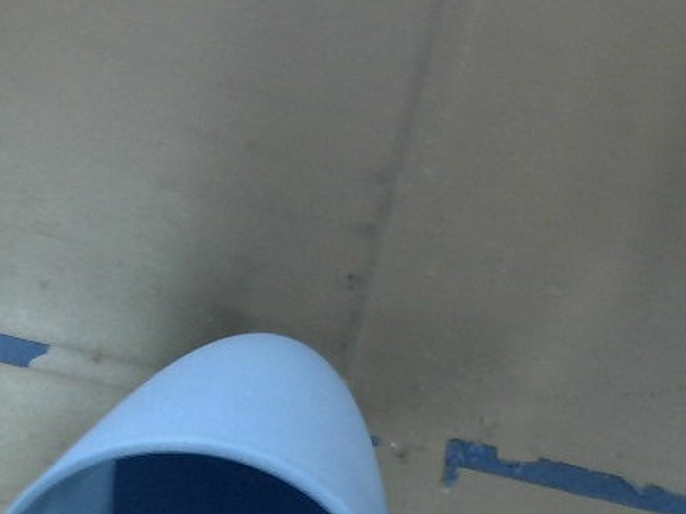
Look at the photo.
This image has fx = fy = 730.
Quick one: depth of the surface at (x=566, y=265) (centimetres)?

26.2 centimetres.

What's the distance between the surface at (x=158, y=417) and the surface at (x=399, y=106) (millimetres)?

151 millimetres.

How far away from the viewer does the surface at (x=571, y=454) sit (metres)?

0.264 metres.

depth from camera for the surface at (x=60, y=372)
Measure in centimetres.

25.9 centimetres.

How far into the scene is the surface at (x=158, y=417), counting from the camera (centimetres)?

14.9 centimetres.

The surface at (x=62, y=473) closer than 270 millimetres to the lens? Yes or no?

Yes.

